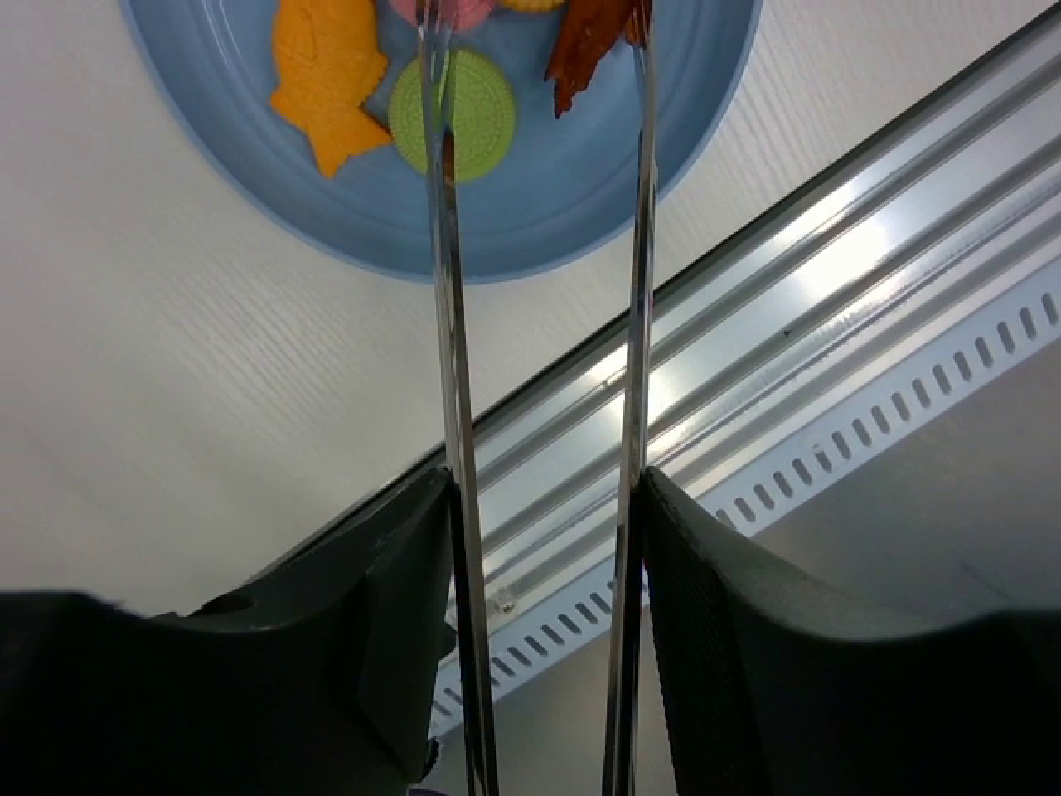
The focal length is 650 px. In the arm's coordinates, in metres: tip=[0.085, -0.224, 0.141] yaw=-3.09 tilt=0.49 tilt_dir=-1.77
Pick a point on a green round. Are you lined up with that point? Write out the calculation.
Green round: at (484, 103)
Going straight down, the gripper lands at: (505, 324)
Gap right in the image ≈ -0.006 m
Gap up in the image ≈ 0.083 m
Image right, in the arm's axes = (cos(yaw), sin(yaw)) = (cos(-3.09), sin(-3.09)) = (-0.999, -0.052)
Image up, in the arm's axes = (-sin(yaw), cos(yaw)) = (0.052, -0.999)
Move = gap right × image right + gap up × image up = -0.006 × (-0.999, -0.052) + 0.083 × (0.052, -0.999) = (0.010, -0.083) m
Target = tip + move = (0.085, -0.224) + (0.010, -0.083) = (0.095, -0.307) m
Length of the move = √(0.010² + (-0.083)²) = 0.084 m
Lined up (within 0.02 m)? 0.084 ≥ 0.02, so no
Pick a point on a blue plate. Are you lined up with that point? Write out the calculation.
Blue plate: at (557, 198)
Going straight down, the gripper lands at: (505, 324)
Gap right in the image ≈ 0.021 m
Gap up in the image ≈ 0.051 m
Image right, in the arm's axes = (cos(yaw), sin(yaw)) = (cos(-3.09), sin(-3.09)) = (-0.999, -0.052)
Image up, in the arm's axes = (-sin(yaw), cos(yaw)) = (0.052, -0.999)
Move = gap right × image right + gap up × image up = 0.021 × (-0.999, -0.052) + 0.051 × (0.052, -0.999) = (-0.018, -0.052) m
Target = tip + move = (0.085, -0.224) + (-0.018, -0.052) = (0.067, -0.276) m
Length of the move = √((-0.018)² + (-0.052)²) = 0.055 m
Lined up (within 0.02 m)? 0.055 ≥ 0.02, so no
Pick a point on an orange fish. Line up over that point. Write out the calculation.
Orange fish: at (329, 58)
Going straight down, the gripper lands at: (505, 324)
Gap right in the image ≈ -0.055 m
Gap up in the image ≈ 0.098 m
Image right, in the arm's axes = (cos(yaw), sin(yaw)) = (cos(-3.09), sin(-3.09)) = (-0.999, -0.052)
Image up, in the arm's axes = (-sin(yaw), cos(yaw)) = (0.052, -0.999)
Move = gap right × image right + gap up × image up = -0.055 × (-0.999, -0.052) + 0.098 × (0.052, -0.999) = (0.060, -0.095) m
Target = tip + move = (0.085, -0.224) + (0.060, -0.095) = (0.145, -0.319) m
Length of the move = √(0.060² + (-0.095)²) = 0.112 m
Lined up before the move (within 0.02 m)? 0.112 ≥ 0.02, so no
